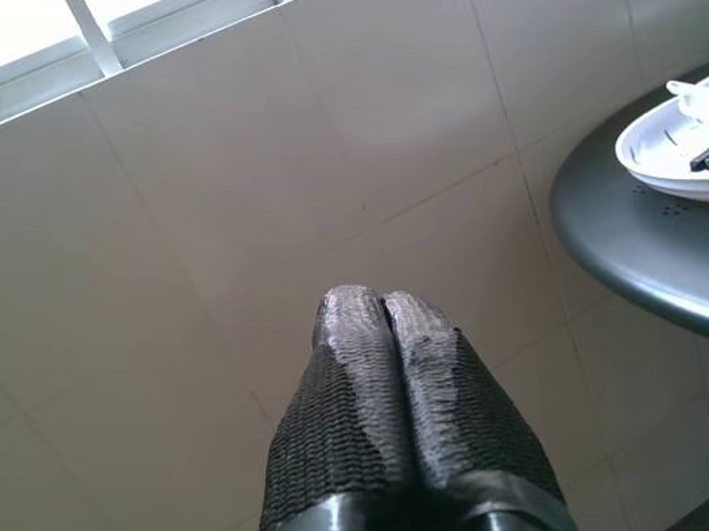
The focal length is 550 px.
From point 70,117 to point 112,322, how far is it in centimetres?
18.5

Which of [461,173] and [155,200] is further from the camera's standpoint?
[461,173]

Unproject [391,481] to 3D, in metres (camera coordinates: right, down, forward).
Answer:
(0.004, 0.023, 0.058)

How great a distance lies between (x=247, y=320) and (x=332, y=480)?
1.657ft

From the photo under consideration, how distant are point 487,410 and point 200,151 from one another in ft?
1.546

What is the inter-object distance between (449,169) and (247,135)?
0.720 feet

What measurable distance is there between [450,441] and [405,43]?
1.752 ft

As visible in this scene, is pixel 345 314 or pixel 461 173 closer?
pixel 345 314

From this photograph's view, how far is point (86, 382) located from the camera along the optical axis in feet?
1.684

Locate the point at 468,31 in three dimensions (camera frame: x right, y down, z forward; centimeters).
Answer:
(11.7, -24.1, 55.8)

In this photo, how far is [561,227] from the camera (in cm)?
45.4

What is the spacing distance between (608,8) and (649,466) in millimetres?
670

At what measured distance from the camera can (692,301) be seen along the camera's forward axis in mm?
305

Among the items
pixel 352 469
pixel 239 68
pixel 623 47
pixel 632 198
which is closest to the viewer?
pixel 352 469

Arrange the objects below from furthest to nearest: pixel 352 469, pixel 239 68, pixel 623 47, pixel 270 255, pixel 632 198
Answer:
pixel 623 47
pixel 270 255
pixel 239 68
pixel 632 198
pixel 352 469

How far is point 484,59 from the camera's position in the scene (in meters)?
0.573

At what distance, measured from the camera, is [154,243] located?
500 mm

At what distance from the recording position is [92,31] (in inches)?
19.78

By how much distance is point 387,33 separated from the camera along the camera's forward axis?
529mm

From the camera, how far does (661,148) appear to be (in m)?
0.437

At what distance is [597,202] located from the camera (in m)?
0.455

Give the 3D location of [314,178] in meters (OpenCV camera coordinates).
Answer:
(-0.040, -0.086, 0.539)

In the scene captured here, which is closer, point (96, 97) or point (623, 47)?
point (96, 97)
